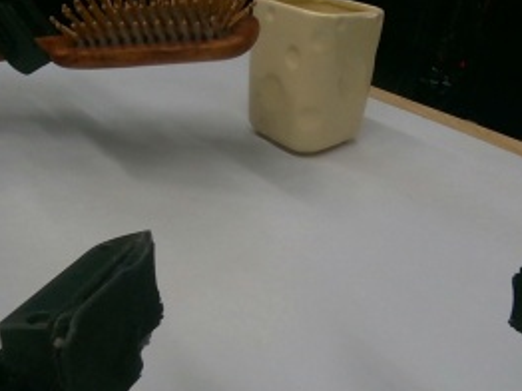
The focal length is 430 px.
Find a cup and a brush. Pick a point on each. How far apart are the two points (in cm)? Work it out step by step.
Cup: at (313, 70), depth ≈ 31.7 cm
Brush: at (140, 30), depth ≈ 26.9 cm
Difference in the image plane ≈ 11.1 cm
Depth difference = 31.7 − 26.9 = 4.8 cm
Total distance = √(difference in the image plane² + depth difference²) = √(11.1² + 4.8²) = 12.1 cm
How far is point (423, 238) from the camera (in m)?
0.284
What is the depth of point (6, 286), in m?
0.215
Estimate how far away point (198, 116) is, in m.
0.410
